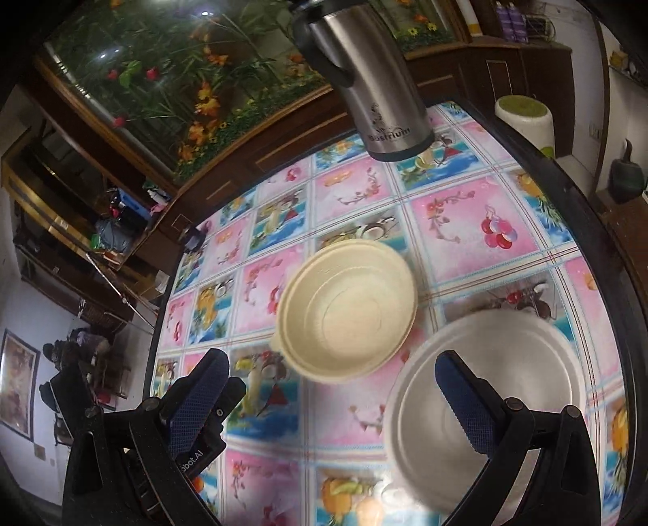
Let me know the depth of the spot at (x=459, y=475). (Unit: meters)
0.127 metres.
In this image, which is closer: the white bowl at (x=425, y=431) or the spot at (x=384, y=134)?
The white bowl at (x=425, y=431).
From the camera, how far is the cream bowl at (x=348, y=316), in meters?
0.272 metres.
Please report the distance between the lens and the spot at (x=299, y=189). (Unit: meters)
0.454 metres.
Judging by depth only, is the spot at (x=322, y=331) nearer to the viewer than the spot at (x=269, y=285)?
Yep.
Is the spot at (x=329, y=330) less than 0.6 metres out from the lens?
Yep.
